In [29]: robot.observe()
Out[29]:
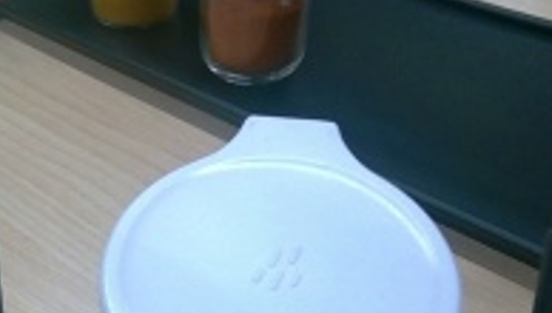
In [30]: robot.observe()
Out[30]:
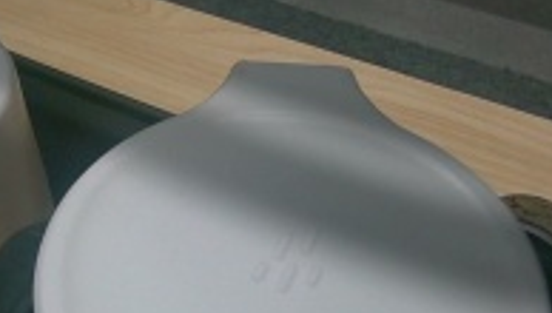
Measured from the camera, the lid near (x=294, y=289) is three inches away.
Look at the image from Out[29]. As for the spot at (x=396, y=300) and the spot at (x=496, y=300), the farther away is the spot at (x=496, y=300).
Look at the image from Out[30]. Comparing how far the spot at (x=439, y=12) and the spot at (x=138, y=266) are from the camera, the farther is the spot at (x=439, y=12).
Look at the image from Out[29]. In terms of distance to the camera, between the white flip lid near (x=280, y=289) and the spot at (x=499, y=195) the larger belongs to the spot at (x=499, y=195).
